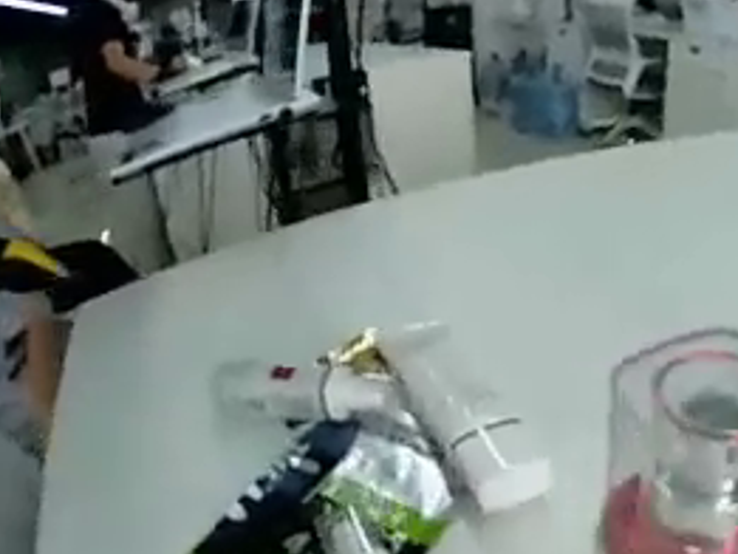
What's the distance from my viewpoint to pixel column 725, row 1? approximately 92.3 inches
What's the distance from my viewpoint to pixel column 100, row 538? approximately 12.4 inches
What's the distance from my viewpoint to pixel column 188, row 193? approximately 77.1 inches
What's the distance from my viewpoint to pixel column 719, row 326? approximately 14.6 inches
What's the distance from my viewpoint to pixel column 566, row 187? approximately 26.6 inches
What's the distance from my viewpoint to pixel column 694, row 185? approximately 25.1 inches
